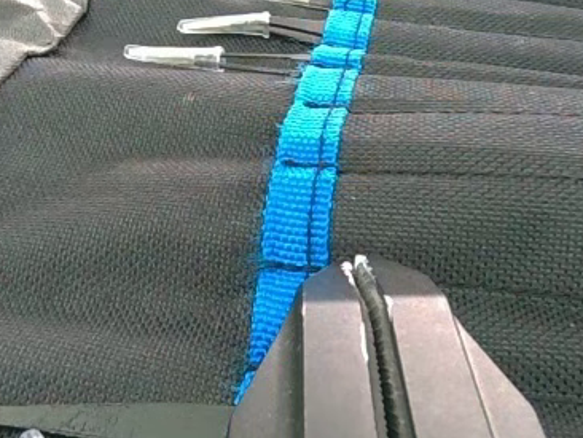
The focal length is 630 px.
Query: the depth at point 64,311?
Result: approximately 11.7 centimetres
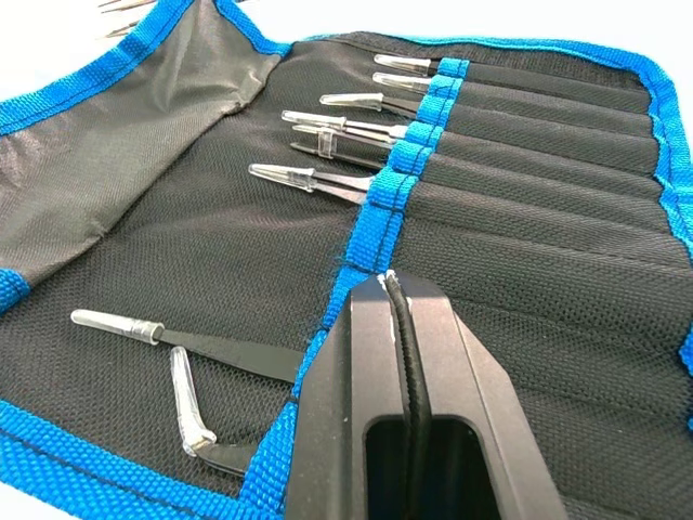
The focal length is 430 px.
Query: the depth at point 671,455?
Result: approximately 9.1 centimetres
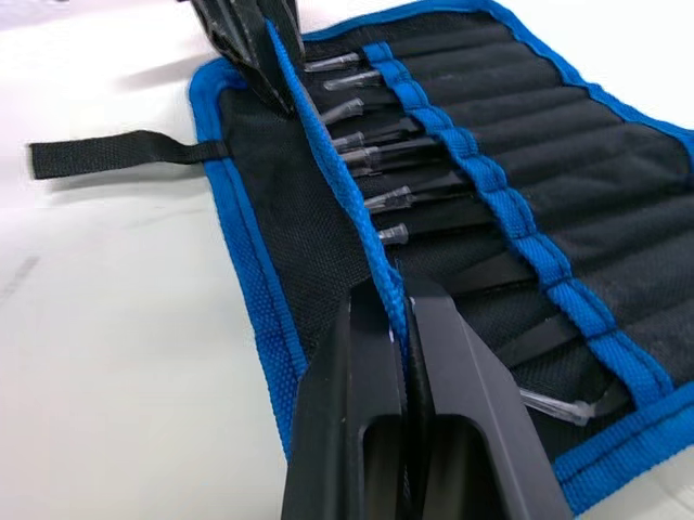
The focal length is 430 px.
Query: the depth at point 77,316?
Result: approximately 12.5 centimetres
